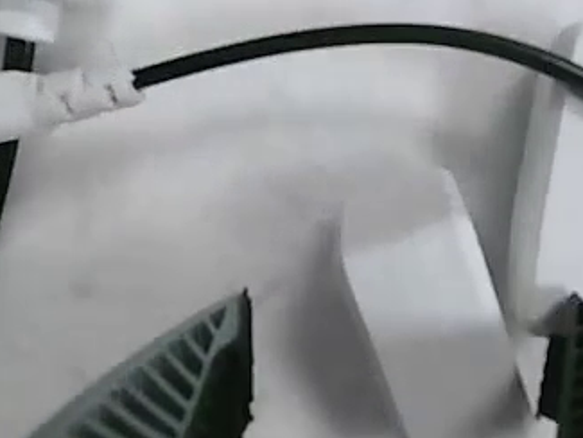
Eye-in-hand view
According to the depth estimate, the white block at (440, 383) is 120 millimetres from the camera.
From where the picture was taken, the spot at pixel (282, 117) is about 145 millimetres away.
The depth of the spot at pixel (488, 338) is 117 millimetres.
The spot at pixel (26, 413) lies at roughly 157 millimetres from the camera.
